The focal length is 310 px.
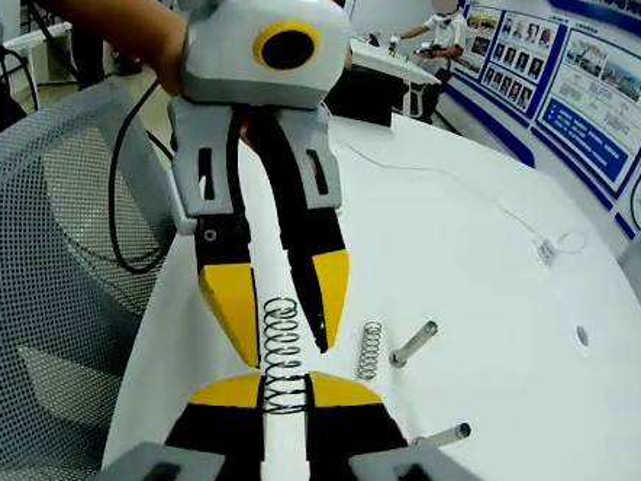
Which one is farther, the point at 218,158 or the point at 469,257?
the point at 469,257

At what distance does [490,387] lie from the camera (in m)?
0.251

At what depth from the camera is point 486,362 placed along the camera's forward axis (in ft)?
0.892

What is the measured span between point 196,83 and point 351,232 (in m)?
0.271

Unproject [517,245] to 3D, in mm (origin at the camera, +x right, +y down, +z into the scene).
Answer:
(352, 12, 464)

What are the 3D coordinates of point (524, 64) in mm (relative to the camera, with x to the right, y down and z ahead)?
(2154, -1750, 2217)

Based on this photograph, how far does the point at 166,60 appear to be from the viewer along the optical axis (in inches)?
5.91

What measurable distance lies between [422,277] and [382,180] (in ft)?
0.651

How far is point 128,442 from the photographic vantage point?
0.142 metres

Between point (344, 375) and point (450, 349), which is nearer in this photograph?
point (344, 375)

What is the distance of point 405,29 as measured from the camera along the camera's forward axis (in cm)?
368.8

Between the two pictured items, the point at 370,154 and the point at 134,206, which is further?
the point at 370,154

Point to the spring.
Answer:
[283, 358]

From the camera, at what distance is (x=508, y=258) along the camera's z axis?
425mm

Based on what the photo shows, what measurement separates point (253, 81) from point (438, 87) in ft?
8.485

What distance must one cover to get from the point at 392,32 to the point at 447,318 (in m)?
4.792

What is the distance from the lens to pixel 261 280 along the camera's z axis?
0.910ft

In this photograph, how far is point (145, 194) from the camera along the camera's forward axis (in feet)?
0.890
